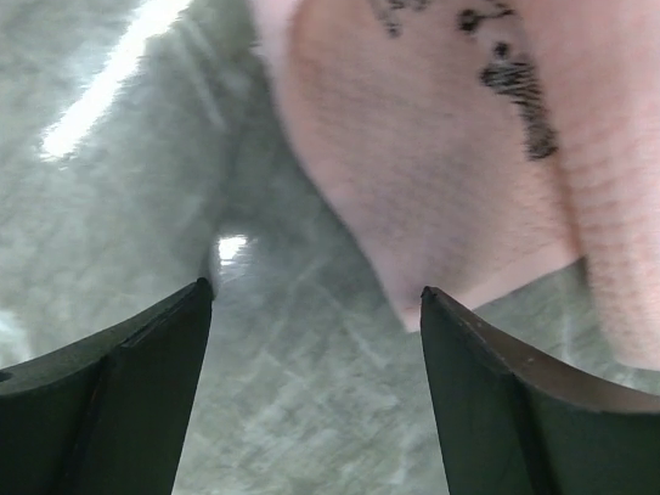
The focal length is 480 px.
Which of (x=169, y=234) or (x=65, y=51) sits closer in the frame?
(x=65, y=51)

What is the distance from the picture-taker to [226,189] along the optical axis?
0.14 m

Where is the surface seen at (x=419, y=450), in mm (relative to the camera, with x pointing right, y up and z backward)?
(38, -87, -204)

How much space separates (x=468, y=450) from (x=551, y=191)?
84 mm

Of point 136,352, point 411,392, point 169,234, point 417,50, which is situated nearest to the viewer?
point 136,352

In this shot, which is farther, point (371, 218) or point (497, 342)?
point (371, 218)

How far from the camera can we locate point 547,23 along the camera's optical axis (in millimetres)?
110

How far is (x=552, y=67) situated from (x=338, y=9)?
0.06 meters

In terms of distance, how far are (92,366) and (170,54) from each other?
0.08 meters

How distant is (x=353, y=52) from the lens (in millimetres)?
119

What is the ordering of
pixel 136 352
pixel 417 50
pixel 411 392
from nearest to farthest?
pixel 136 352, pixel 417 50, pixel 411 392

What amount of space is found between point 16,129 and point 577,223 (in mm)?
159

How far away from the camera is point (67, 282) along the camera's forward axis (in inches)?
5.78

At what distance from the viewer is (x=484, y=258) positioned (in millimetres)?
155

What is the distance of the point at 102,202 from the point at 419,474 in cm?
17.4

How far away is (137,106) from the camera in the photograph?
0.12m

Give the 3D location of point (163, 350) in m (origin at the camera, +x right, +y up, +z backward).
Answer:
(-0.038, -0.024, -0.109)

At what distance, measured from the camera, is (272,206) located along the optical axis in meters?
0.14

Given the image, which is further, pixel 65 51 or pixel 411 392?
pixel 411 392

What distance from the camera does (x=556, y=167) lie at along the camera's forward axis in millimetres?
139

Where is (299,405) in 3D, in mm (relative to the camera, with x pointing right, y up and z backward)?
(-12, -61, -184)

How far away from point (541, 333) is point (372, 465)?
0.09 metres

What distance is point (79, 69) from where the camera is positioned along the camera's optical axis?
4.55 inches
